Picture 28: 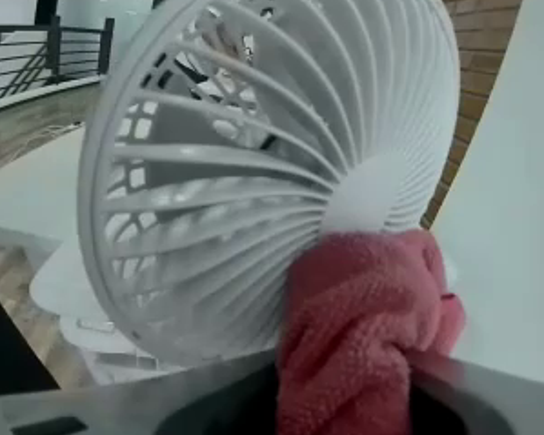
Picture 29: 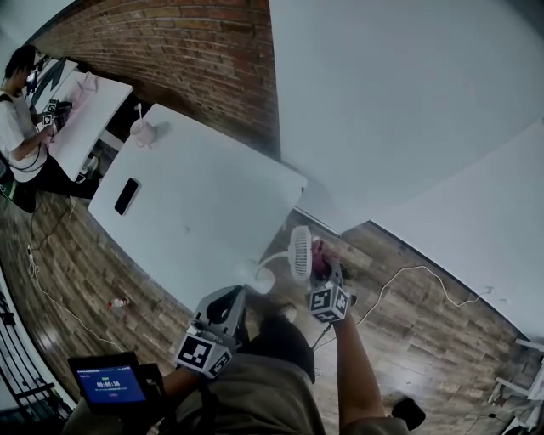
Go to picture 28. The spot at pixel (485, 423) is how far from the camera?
4.0 cm
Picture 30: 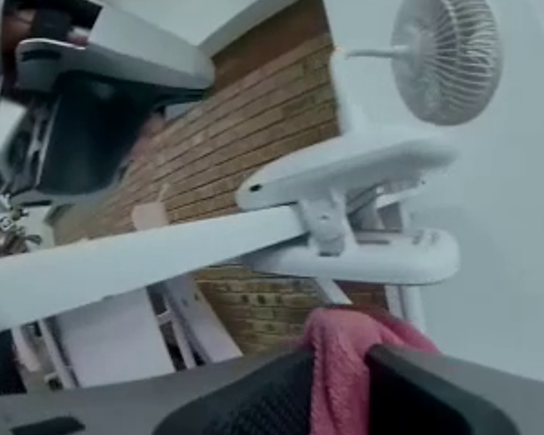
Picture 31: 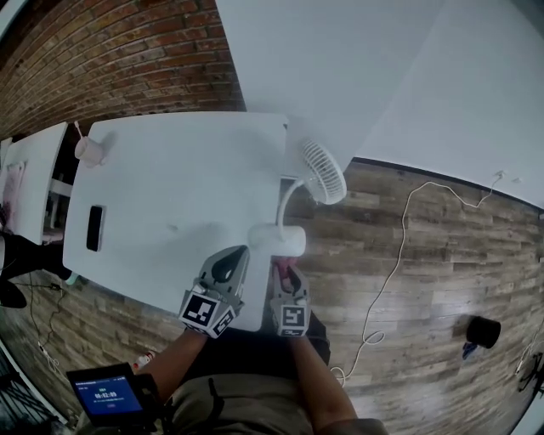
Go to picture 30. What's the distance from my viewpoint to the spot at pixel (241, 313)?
117.3 cm
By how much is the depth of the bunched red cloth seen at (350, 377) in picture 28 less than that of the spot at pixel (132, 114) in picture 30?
8.4 cm
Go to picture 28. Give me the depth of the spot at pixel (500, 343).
22.2 cm
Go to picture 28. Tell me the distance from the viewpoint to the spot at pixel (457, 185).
33.0 cm
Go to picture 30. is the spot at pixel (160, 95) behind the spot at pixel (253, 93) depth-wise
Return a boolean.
False
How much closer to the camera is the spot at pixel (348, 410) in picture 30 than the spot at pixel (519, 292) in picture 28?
12.2 cm
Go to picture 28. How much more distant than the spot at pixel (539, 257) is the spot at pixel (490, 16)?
24.1 cm
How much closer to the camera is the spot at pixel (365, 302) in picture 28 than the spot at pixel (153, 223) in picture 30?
65.8 cm
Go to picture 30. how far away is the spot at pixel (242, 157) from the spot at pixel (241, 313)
65.0 cm
